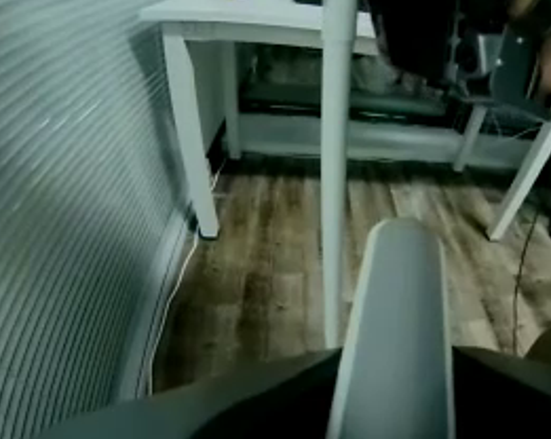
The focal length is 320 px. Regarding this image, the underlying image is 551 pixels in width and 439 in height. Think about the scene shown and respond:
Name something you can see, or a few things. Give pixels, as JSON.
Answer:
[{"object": "brush stick", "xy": [340, 115]}]

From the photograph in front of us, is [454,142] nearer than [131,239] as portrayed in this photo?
No

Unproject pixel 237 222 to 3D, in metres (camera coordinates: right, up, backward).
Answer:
(-0.139, -0.012, -1.211)

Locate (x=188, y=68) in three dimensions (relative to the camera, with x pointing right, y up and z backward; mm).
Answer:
(-231, 366, -780)

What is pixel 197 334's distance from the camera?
0.915 meters

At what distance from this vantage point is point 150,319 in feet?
3.015

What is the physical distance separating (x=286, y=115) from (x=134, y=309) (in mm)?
1181

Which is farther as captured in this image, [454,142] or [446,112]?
[446,112]

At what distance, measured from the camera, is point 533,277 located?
0.910 m

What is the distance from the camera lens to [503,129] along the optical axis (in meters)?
1.515

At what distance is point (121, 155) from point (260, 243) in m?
0.527

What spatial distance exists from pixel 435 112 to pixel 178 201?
148.6 centimetres

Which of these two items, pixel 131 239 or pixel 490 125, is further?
pixel 490 125

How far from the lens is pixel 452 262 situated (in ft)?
3.317

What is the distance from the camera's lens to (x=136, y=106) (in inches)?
32.34

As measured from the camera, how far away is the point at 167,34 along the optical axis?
709 millimetres

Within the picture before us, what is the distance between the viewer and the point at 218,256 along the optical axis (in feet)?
3.621

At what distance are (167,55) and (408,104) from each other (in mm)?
1475
